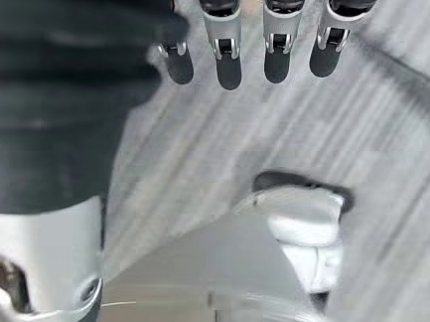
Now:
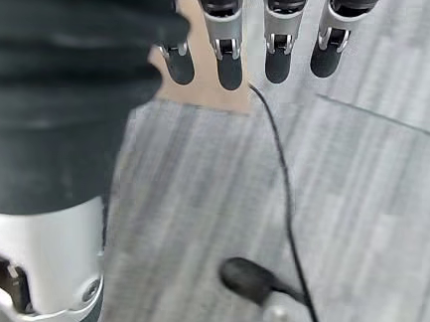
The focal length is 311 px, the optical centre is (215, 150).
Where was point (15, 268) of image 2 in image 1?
on the gripper
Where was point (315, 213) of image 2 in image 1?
[298, 137]
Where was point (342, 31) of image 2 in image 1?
on the gripper
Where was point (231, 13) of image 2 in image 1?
on the gripper
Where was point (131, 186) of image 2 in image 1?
hidden
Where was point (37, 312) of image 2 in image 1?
on the gripper
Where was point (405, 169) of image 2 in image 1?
[400, 108]
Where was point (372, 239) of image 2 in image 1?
[350, 172]
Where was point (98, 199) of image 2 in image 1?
on the gripper
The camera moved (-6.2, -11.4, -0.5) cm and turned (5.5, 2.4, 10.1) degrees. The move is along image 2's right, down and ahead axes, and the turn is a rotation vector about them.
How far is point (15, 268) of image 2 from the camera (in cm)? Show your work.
Same point in image 1: it moves with the camera, so can't triangulate
Depth by eye ≈ 6.6 cm
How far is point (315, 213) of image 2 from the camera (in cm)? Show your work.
Same point in image 1: (298, 137)
Lens distortion: small
Without the rotation = (298, 137) rotated by (-5.5, -2.4, -10.1) degrees = (283, 154)
Shift in y = 154 − 213 = -59 px
Pixels from centre = 154 − 150 = 4 px
Depth = (focal length × move down − pixels from centre × move ahead) / shift = (311 × (-11.4) − 4 × (-0.5)) / (-59) = (-3545.4 − (-2)) / (-59) = -3543.4 / (-59) = 60.1 cm
